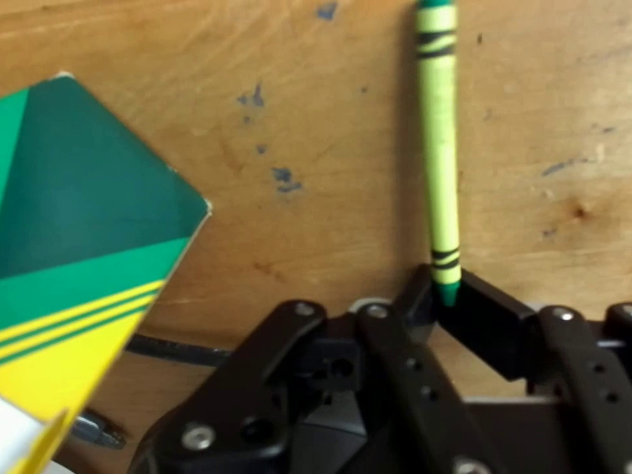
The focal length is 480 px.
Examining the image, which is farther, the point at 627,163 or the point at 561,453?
the point at 627,163

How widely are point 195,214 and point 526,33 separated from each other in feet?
0.344

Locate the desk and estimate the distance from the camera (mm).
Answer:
[582,86], 125 mm

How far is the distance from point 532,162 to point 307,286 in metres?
0.085

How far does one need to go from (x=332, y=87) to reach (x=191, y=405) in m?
0.089

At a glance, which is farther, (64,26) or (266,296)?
(266,296)

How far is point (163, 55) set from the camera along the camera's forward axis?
0.449 feet

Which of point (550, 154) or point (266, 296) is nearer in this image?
point (550, 154)

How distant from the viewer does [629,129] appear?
5.07 inches

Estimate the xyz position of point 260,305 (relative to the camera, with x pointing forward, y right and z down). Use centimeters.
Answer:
(18.0, -2.0, 2.5)

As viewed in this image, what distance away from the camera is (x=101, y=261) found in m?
0.114

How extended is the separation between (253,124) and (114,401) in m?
0.149

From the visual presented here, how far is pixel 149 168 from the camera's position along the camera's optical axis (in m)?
0.144

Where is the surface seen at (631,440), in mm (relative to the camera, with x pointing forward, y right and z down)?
(71, 48, 31)

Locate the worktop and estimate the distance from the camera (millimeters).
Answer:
(332, 231), 159 millimeters

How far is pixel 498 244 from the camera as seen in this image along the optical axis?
0.503 ft

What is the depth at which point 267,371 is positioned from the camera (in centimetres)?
10.0

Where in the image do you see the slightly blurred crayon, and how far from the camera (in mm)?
(440, 158), 132 mm

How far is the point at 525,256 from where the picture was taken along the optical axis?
0.506 feet

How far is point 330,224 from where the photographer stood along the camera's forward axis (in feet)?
0.517
